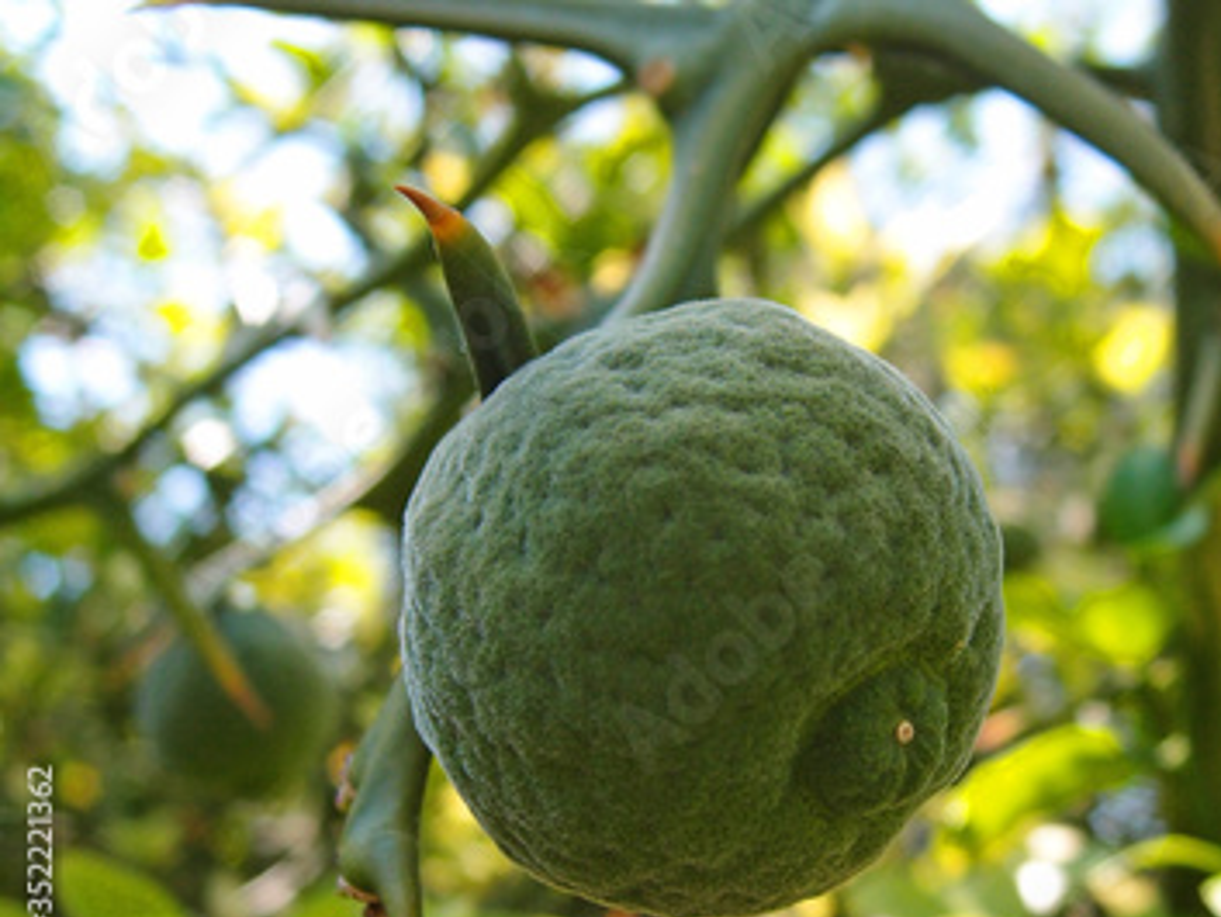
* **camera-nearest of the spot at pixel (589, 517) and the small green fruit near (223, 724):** the spot at pixel (589, 517)
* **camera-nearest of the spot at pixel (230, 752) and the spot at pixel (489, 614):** the spot at pixel (489, 614)
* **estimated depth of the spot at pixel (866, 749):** 25 centimetres
